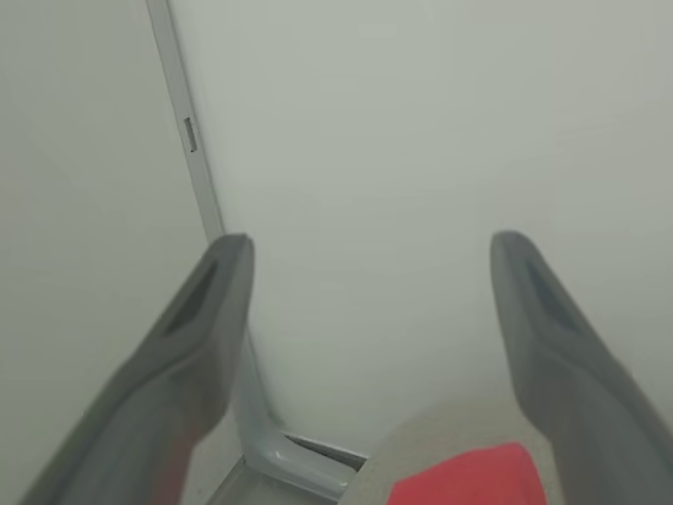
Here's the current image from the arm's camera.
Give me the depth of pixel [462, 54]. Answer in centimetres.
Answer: About 49.7 centimetres.
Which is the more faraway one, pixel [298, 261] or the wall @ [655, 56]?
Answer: Farther: pixel [298, 261]
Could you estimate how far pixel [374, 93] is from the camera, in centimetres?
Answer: Depth: 56.1 centimetres.
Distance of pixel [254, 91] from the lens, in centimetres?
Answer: Looks like 63.9 centimetres.
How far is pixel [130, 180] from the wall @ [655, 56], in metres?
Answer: It's about 0.487 metres.
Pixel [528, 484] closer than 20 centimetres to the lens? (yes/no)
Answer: no
